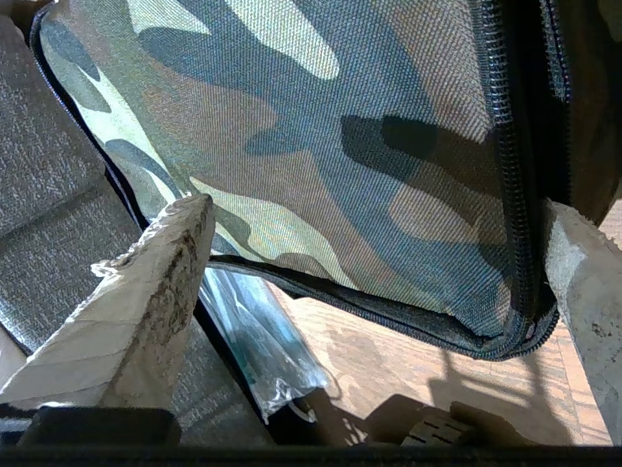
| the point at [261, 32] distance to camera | 14.4 cm |
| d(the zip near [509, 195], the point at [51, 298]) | 64.5 cm |
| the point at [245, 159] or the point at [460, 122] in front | the point at [460, 122] |
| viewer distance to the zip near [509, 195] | 11.7 cm |
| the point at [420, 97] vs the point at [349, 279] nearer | the point at [420, 97] |
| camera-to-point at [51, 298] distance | 60.2 cm |
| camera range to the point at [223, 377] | 75.4 cm |
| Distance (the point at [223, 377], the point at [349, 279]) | 61.9 cm |
